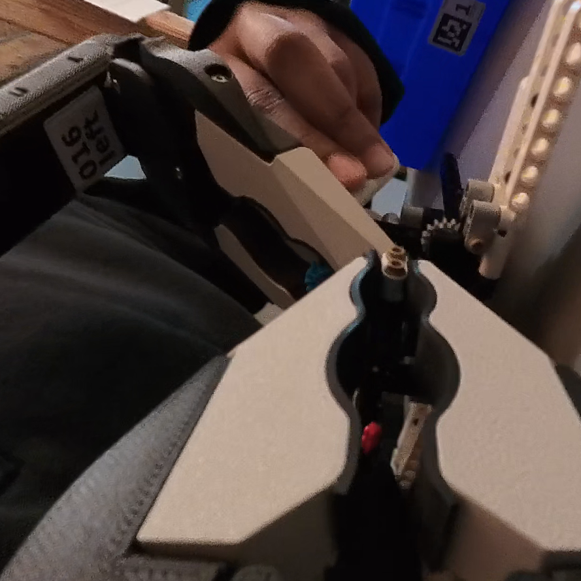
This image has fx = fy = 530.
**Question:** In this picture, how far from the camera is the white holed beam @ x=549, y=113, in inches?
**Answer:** Approx. 5.3 inches

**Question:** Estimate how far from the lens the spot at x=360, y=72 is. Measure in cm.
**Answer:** Approx. 22.2 centimeters

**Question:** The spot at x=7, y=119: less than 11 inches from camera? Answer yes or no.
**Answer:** Yes

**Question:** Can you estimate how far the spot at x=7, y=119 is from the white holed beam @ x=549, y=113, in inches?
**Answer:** Approx. 7.4 inches

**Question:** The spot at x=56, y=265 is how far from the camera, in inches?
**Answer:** Approx. 13.1 inches

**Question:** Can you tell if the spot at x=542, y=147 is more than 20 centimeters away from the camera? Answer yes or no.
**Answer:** No

